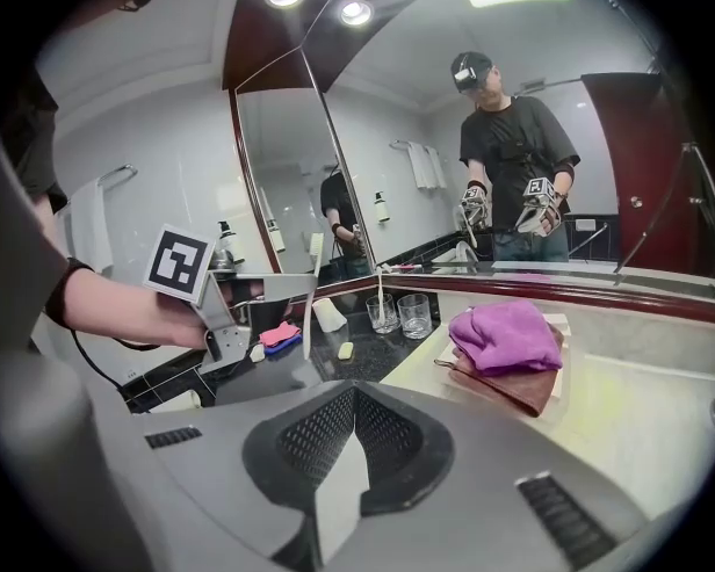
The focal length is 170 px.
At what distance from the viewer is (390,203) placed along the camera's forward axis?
1037 mm

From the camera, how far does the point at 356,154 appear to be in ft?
2.90

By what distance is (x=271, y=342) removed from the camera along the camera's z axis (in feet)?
1.77

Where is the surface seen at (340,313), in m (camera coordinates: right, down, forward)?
(-0.059, 0.099, 0.608)

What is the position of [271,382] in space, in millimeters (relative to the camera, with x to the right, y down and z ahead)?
(-226, 250, 392)

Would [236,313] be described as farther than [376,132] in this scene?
No

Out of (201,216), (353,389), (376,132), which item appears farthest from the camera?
(376,132)

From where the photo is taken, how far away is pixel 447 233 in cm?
148.6

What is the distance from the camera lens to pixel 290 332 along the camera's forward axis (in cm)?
59.8

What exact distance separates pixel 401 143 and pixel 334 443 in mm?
1507

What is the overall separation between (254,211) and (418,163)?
46.58 inches

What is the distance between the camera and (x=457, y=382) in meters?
0.21

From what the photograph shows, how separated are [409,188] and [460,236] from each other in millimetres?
849

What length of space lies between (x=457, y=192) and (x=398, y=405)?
191.3cm

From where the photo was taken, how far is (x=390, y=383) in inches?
12.05

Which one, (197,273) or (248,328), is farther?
(248,328)

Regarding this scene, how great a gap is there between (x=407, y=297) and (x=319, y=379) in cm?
29.8

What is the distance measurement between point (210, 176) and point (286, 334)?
68.0 centimetres

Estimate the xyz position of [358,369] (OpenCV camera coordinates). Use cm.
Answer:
(0.1, 18.9, 37.0)

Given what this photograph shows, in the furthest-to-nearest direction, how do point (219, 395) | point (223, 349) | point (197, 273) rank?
point (219, 395), point (223, 349), point (197, 273)

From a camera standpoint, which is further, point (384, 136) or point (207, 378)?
point (384, 136)

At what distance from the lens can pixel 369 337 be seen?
1.594 ft

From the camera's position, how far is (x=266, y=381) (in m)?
0.40
